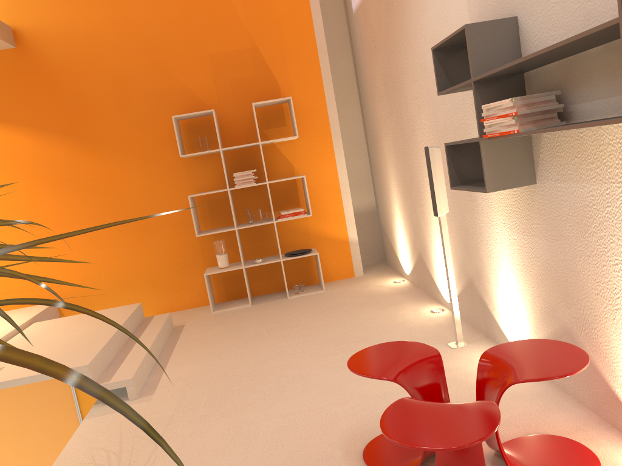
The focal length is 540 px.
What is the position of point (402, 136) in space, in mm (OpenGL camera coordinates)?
(802, 845, -4726)

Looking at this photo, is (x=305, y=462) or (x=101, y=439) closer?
(x=305, y=462)

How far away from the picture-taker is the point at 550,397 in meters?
2.68

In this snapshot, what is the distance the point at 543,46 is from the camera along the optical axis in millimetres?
2334

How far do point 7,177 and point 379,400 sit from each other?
4.55 meters

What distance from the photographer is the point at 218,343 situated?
4452 mm

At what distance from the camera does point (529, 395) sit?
2.73 meters

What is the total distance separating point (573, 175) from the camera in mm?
2290

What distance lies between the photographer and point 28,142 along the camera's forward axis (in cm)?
548

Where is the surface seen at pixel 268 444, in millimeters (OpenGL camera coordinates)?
(-214, -1059, -2694)

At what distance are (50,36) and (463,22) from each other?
167 inches

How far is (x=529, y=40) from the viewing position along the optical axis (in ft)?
7.98

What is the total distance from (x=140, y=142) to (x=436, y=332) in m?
3.59

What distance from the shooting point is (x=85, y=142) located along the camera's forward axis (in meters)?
5.54

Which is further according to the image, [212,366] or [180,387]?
[212,366]

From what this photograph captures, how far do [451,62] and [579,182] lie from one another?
3.53 ft

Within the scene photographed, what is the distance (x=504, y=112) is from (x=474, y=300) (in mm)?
1784

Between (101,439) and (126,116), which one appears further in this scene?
(126,116)

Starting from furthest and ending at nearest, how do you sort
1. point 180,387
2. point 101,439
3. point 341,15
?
point 341,15
point 180,387
point 101,439

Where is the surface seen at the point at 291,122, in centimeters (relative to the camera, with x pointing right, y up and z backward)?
(-21, 117, -573)

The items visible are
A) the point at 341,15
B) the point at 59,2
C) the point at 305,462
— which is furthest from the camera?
the point at 341,15

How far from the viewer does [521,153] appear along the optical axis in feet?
8.45

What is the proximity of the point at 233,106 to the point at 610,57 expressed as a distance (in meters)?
4.22
